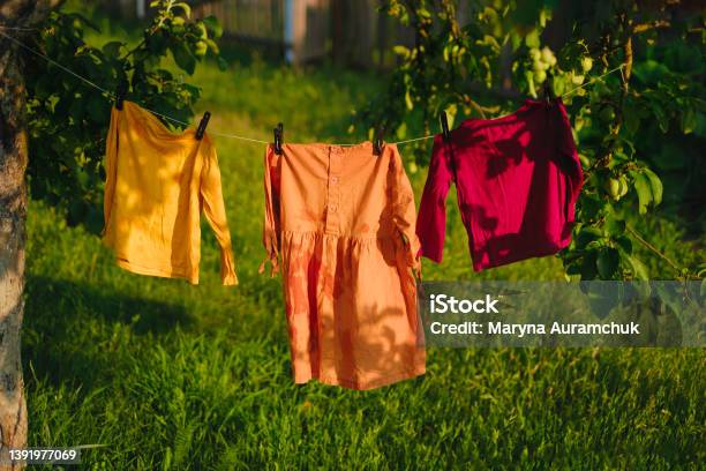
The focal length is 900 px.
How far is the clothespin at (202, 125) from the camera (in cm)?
322.1
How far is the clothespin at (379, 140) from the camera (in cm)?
320.5
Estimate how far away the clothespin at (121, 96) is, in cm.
329.7
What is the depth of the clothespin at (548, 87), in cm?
325.4
